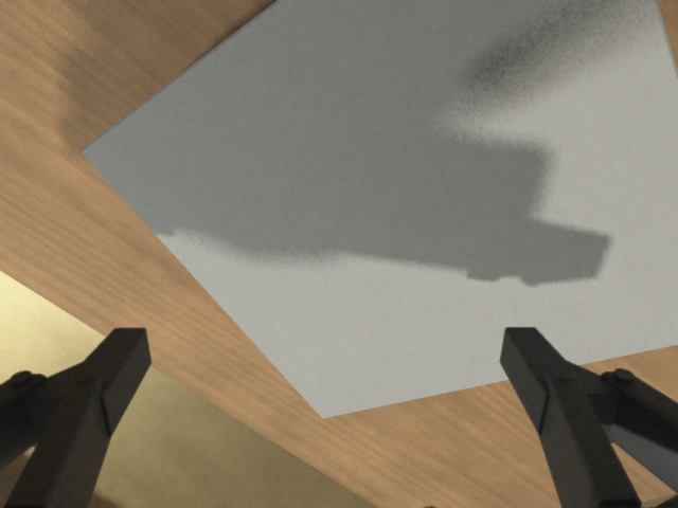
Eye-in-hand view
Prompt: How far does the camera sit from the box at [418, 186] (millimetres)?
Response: 174

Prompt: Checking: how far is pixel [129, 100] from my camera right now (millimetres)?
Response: 237

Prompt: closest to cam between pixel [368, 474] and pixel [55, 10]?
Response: pixel [55, 10]

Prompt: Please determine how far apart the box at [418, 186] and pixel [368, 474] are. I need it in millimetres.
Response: 286

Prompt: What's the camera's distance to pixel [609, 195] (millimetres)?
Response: 160

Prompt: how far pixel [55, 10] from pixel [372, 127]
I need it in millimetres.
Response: 159

